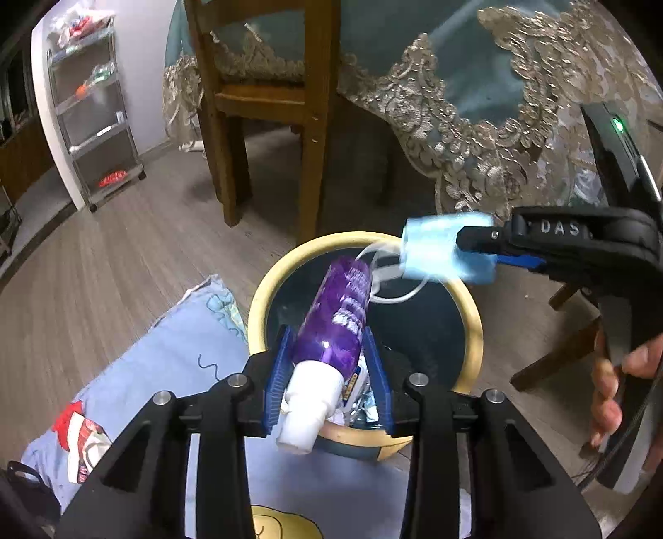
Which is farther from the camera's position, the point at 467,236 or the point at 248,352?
the point at 248,352

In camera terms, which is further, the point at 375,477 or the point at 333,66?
the point at 333,66

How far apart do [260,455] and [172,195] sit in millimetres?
993

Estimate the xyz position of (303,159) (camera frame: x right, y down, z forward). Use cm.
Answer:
(-4.3, -19.6, 41.5)

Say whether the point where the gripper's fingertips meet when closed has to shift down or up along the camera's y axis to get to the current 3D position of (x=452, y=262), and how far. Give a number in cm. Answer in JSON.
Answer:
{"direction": "up", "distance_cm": 4.2}

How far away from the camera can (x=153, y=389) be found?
0.704 ft

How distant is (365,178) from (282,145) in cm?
47.9

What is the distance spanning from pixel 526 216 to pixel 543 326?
0.733m

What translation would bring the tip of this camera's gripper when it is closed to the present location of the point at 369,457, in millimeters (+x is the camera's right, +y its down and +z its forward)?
(37, 133, 52)

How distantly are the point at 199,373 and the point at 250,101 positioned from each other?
1.488 ft

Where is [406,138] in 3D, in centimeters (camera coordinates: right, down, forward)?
(11.4, -19.5, 32.5)

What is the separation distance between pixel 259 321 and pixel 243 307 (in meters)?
0.338

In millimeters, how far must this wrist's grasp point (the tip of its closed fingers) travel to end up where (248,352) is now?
170

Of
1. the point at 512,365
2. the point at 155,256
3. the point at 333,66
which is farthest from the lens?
the point at 155,256

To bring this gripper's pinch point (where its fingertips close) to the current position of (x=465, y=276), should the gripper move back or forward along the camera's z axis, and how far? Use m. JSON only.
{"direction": "forward", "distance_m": 0.040}

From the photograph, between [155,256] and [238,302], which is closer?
[238,302]

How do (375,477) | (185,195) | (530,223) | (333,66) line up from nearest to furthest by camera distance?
(530,223)
(375,477)
(333,66)
(185,195)

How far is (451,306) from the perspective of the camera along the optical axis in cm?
29.9

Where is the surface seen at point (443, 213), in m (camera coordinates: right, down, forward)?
(0.159, -0.080, 0.322)

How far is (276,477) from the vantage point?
0.175m

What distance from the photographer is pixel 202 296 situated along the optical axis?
0.318m

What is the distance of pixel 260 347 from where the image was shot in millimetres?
236

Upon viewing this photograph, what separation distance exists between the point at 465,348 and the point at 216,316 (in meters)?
0.299

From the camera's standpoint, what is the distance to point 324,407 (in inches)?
3.35

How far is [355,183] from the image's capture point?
0.922m

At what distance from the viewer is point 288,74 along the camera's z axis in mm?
354

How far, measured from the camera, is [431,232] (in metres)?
0.191
